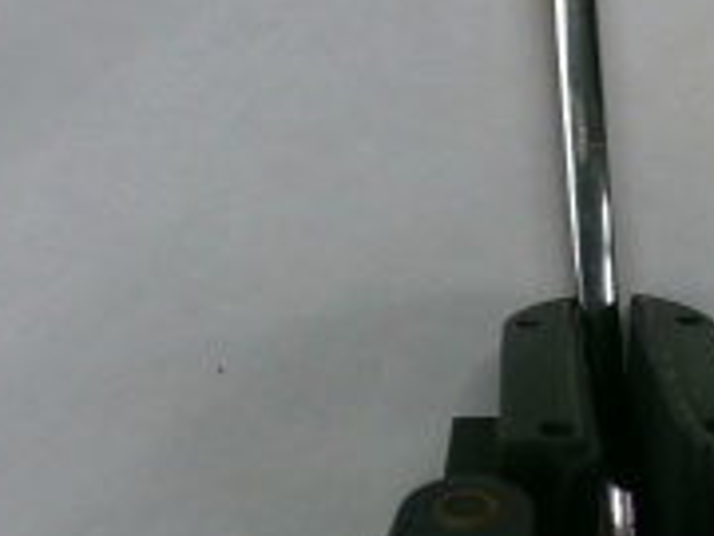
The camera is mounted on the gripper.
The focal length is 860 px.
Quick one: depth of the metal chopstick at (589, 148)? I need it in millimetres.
About 101 mm from the camera.
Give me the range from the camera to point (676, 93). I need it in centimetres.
Estimated at 9.9 cm.
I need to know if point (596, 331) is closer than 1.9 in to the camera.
no
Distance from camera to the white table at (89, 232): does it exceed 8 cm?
yes
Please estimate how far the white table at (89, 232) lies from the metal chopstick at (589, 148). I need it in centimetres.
My estimate is 6.1 cm.
